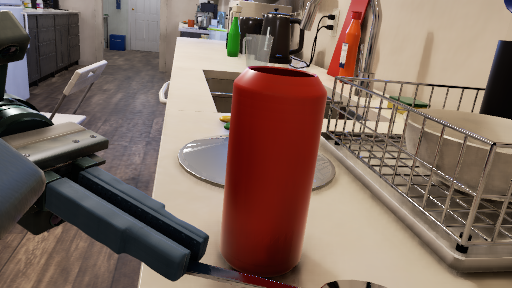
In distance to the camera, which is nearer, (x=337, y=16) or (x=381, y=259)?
(x=381, y=259)

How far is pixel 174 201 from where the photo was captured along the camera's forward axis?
15.37 inches

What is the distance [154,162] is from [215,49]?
1.13 m

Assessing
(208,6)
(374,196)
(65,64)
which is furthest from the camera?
(65,64)

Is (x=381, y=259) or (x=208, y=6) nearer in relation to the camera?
(x=381, y=259)

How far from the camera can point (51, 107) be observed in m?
4.03

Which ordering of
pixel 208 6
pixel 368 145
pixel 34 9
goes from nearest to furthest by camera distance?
pixel 368 145, pixel 208 6, pixel 34 9

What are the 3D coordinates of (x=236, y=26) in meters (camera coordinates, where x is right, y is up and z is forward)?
(-0.092, 0.555, 1.812)

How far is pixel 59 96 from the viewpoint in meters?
4.51

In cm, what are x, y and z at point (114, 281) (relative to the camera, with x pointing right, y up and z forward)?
(-59.2, -57.5, 160.4)

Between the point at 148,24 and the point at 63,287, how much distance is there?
935.8 centimetres

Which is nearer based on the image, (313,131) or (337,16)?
(313,131)

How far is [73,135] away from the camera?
0.28 m

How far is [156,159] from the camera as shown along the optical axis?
9.672 feet

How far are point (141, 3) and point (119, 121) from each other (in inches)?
274.59

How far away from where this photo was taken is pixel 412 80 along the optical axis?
109.6cm

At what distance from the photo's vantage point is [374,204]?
433 mm

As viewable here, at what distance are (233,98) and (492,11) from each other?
0.81 meters

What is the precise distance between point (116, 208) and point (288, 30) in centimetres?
164.0

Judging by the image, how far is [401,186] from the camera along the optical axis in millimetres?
443

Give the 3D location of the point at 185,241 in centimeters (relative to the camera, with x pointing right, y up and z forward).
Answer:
(-4.2, -5.8, 22.7)

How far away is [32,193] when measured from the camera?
4.7 cm

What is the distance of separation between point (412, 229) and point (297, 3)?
6.716ft
